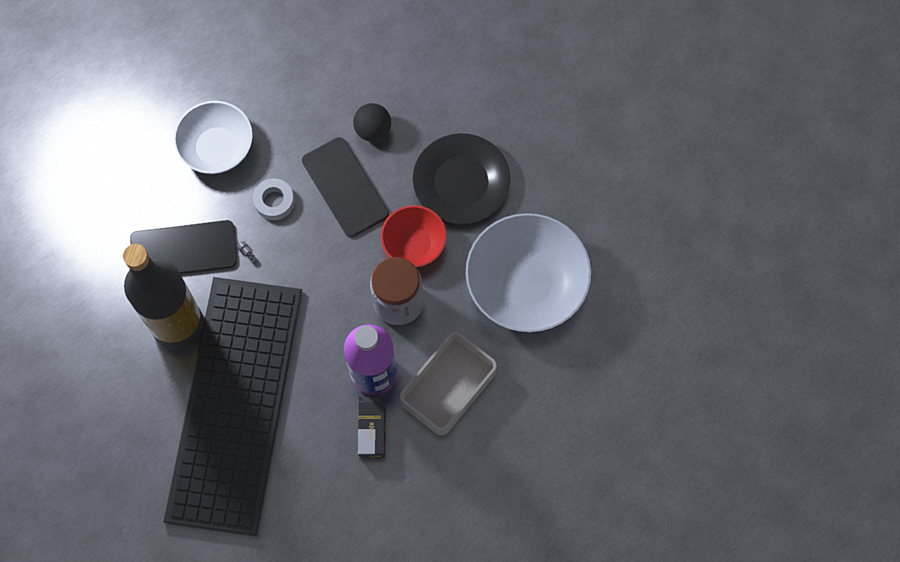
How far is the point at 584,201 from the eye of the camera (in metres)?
2.206

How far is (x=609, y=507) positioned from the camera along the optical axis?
2063 millimetres

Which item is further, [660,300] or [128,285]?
[660,300]

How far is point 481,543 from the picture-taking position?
2048 mm

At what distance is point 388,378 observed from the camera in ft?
6.787

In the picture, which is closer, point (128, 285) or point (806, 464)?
point (128, 285)

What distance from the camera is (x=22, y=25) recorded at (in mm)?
2305

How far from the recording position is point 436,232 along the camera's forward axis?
217.7 cm

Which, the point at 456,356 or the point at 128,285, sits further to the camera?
the point at 456,356

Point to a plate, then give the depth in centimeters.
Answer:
(461, 178), 221.5 centimeters

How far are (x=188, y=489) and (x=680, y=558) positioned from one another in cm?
68.1

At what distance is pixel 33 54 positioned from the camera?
228.9cm

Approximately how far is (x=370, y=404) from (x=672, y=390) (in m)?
0.425

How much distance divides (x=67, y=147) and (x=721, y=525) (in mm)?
1099

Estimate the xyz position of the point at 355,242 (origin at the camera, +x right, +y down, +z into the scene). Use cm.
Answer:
(-13.8, -5.6, 218.8)

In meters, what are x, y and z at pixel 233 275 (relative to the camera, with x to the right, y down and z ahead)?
(-0.314, -0.009, 2.174)

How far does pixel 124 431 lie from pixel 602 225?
0.746 meters

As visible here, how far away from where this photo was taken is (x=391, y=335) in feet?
7.032
